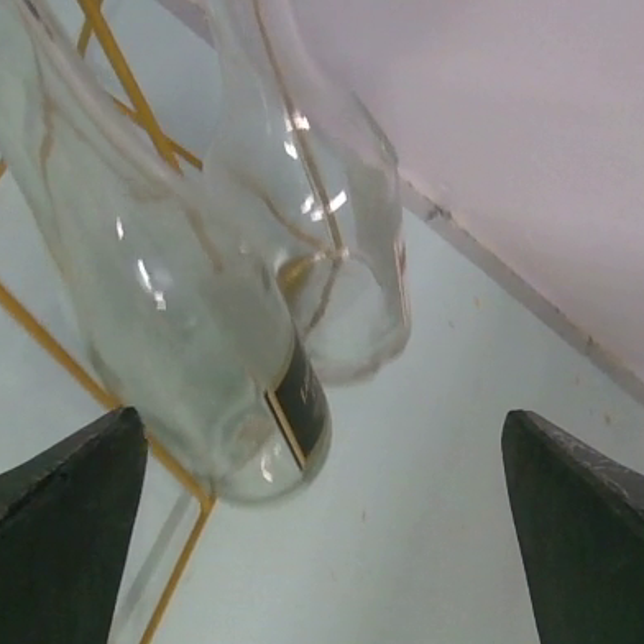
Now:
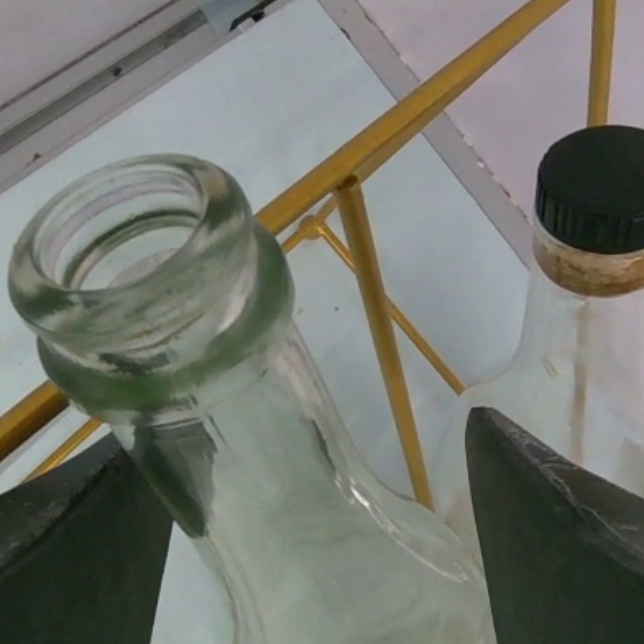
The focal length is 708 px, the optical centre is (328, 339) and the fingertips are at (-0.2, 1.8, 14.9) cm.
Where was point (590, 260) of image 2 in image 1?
out of view
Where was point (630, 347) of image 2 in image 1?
[287, 41]
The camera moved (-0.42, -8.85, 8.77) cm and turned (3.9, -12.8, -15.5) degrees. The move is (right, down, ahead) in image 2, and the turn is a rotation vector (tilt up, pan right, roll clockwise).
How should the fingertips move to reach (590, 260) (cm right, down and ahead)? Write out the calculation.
In image 1: out of view, so can't triangulate
Depth by eye ~ 14.1 cm
Right of the camera = (x - centre x) * depth / focal length = (590 - 328) * 14.1 / 708 = 5.2 cm
Down from the camera = (y - centre y) * depth / focal length = (260 - 339) * 14.1 / 708 = -1.6 cm
From the fingertips = (right, down, depth) - fingertips = (5.2, -1.6, 14.1) - (-0.2, 1.8, 14.9) = (5.4, -3.4, -0.8) cm
Would the fingertips close on that exact spot? no
